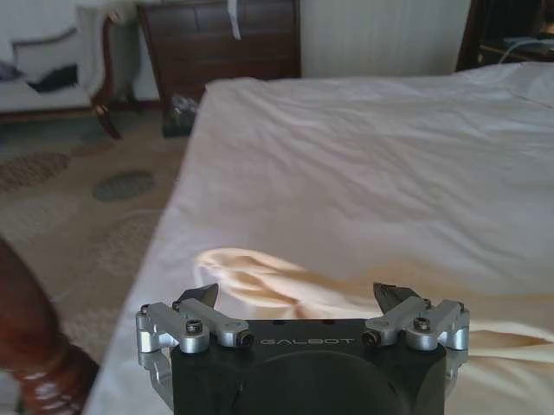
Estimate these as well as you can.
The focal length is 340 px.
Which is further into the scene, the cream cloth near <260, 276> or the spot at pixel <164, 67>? The spot at pixel <164, 67>.
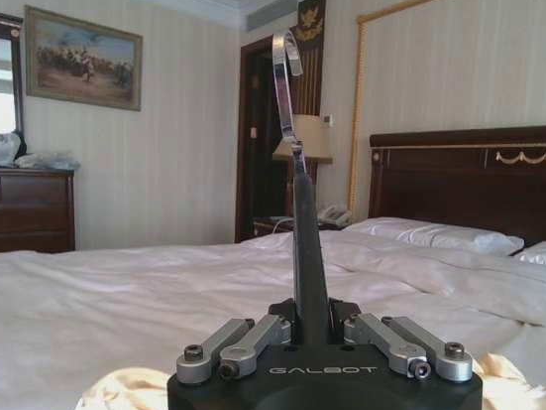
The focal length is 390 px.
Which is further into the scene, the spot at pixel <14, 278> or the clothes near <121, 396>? The spot at pixel <14, 278>.
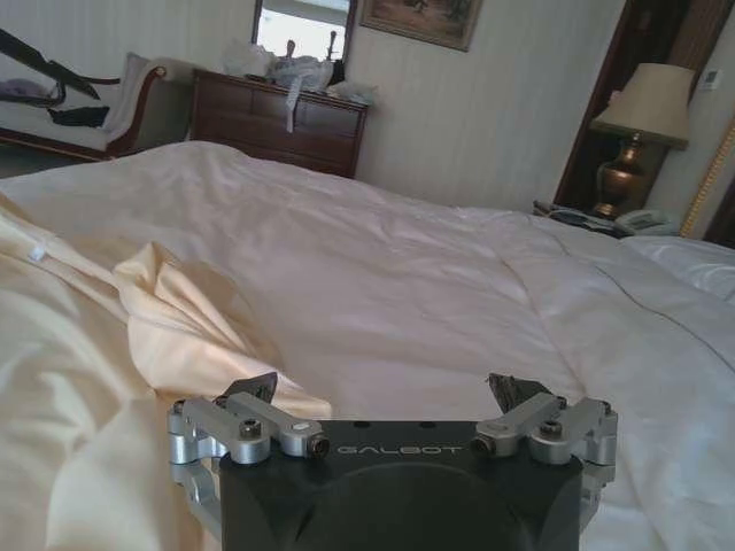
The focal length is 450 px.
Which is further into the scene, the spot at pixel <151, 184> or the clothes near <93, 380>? The spot at pixel <151, 184>.
